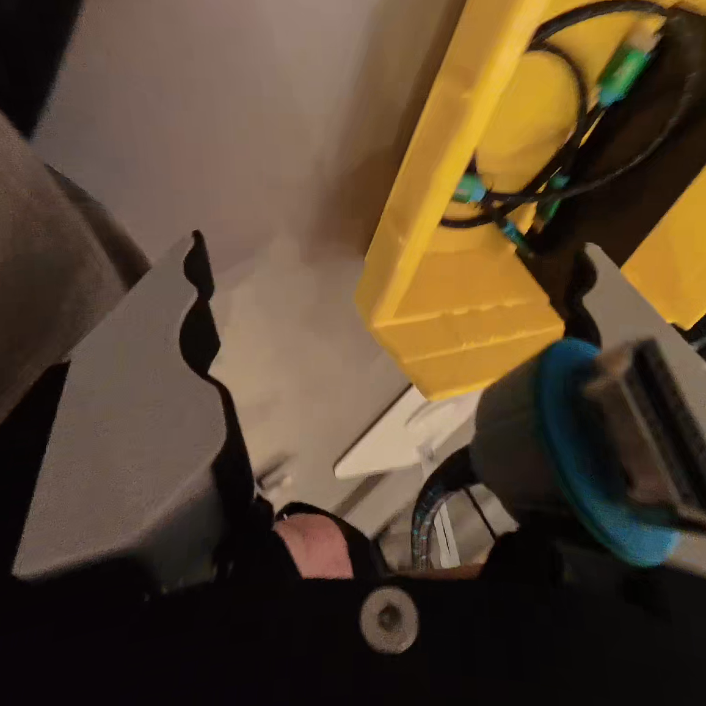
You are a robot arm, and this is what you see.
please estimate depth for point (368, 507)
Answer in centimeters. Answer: I'd estimate 73.8cm.
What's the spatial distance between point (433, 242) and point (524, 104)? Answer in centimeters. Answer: It comes to 10.3cm.
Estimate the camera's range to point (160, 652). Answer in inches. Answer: Estimated at 2.1in.
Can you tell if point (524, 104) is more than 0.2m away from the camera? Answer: yes
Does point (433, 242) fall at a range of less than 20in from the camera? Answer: yes
